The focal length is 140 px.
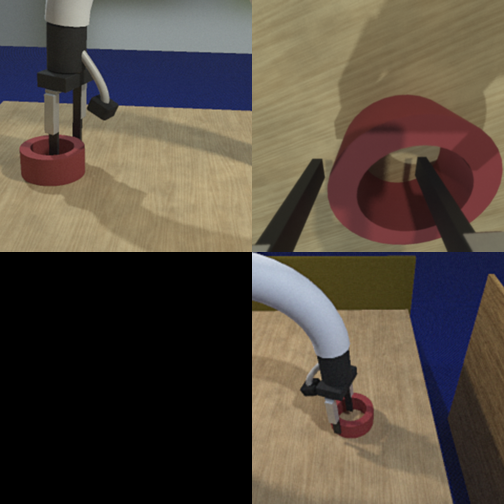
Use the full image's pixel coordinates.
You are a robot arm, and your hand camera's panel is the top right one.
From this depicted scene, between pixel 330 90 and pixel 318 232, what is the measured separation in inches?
7.09

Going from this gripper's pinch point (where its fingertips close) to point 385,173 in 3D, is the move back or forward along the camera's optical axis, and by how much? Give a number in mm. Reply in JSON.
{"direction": "forward", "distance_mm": 40}

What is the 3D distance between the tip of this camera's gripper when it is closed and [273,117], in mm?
88

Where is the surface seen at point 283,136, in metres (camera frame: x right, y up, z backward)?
(-0.082, -0.009, -0.122)

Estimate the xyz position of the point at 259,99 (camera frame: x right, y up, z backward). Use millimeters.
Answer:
(-91, 20, -109)

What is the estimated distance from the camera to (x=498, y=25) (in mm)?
95

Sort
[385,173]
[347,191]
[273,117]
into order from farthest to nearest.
[385,173] > [273,117] > [347,191]

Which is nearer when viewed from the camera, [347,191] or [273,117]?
[347,191]

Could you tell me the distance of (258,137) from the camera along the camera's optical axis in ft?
0.400

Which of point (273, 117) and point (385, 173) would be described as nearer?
point (273, 117)

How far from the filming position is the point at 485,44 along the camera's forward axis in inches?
3.93

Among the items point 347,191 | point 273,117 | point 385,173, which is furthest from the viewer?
point 385,173

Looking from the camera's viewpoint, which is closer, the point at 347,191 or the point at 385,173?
the point at 347,191

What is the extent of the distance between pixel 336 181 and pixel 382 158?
0.199 feet

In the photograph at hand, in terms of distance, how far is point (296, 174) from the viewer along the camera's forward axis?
0.140m

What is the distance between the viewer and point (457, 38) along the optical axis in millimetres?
98

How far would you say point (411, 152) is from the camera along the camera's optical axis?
13.5cm

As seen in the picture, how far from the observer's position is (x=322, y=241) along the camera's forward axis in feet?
0.612

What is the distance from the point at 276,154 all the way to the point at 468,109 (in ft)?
0.576

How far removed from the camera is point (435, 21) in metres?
0.093

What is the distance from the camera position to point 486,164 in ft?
0.271

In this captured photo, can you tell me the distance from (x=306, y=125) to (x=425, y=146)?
4.27 inches

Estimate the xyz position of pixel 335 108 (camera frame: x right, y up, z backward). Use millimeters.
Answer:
(-35, 14, -114)

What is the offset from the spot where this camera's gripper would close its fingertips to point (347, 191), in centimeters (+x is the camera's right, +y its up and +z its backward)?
(-1.4, -1.0, 1.8)

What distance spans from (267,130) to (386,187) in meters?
0.119

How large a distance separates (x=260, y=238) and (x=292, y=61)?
0.328 feet
